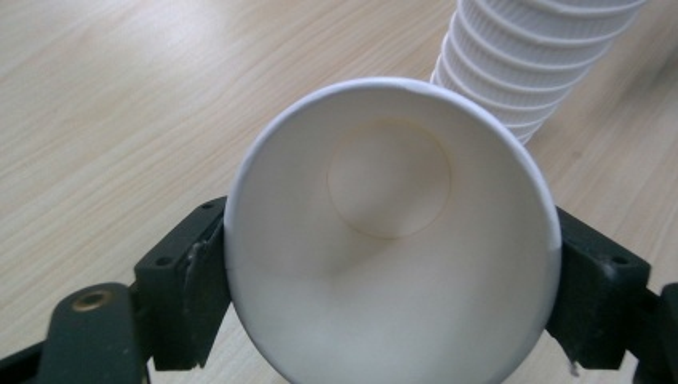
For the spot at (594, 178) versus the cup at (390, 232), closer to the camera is the cup at (390, 232).
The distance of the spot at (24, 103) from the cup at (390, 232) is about 27.6 cm.
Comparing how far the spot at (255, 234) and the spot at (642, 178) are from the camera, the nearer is the spot at (255, 234).
